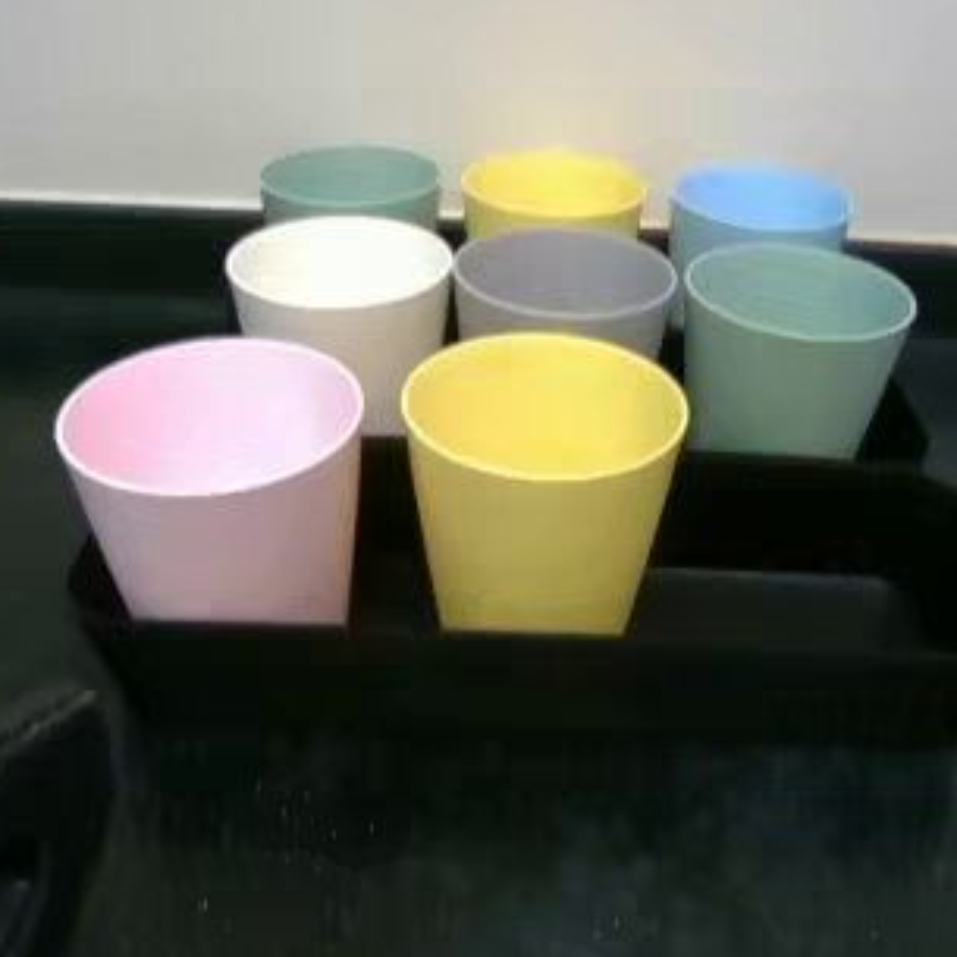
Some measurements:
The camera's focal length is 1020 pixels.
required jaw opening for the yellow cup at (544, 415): 6.6 cm
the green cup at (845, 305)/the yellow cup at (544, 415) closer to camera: the yellow cup
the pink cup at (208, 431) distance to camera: 30.0 cm
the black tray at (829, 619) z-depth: 34.1 cm
